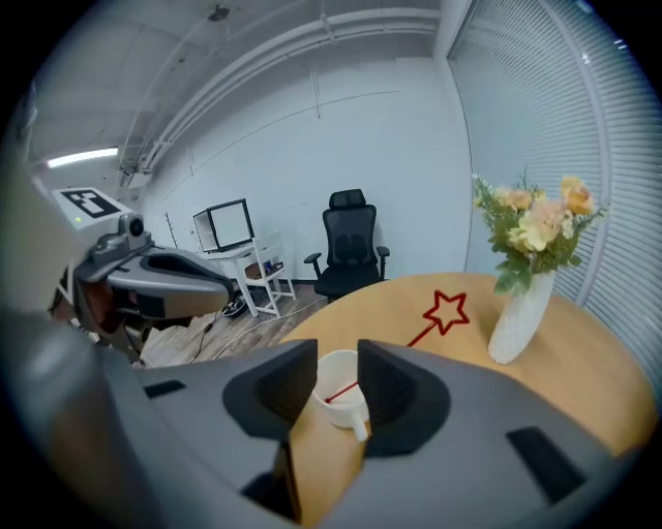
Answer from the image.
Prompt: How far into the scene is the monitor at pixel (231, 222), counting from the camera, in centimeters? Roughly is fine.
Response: 142 cm

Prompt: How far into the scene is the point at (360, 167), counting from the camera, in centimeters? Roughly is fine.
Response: 146 cm

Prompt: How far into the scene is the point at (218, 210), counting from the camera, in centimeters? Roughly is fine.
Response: 133 cm

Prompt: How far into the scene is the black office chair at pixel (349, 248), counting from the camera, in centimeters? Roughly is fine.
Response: 150 cm

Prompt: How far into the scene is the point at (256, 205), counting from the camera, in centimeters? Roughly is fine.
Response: 190 cm

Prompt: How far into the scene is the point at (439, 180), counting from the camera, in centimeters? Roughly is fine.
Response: 126 cm

